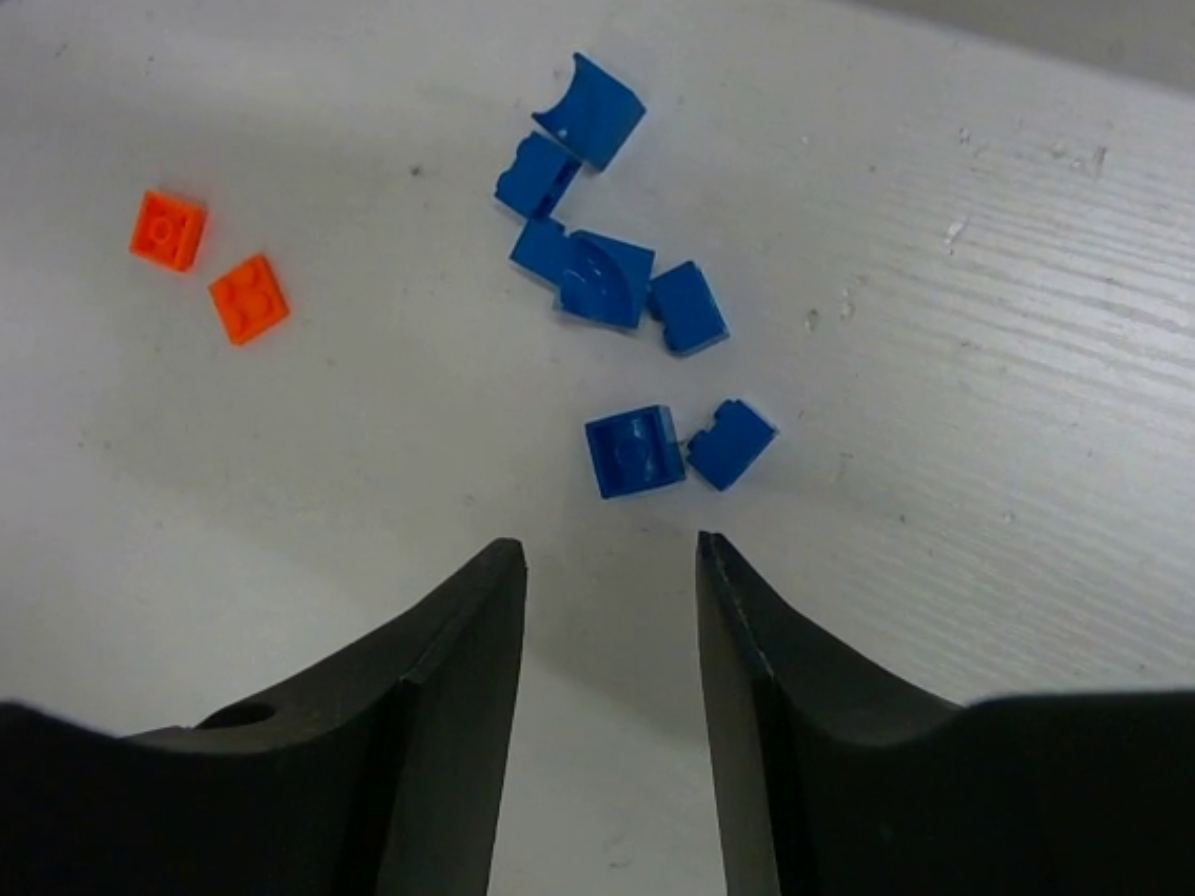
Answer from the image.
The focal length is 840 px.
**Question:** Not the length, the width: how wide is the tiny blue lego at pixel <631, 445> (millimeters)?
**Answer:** about 17 millimeters

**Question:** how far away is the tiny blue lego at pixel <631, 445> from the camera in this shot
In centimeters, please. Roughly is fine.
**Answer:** about 16 centimeters

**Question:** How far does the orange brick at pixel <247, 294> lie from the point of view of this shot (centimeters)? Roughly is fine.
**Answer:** about 19 centimeters

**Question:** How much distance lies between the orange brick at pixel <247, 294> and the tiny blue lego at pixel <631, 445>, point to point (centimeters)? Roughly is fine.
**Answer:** about 10 centimeters

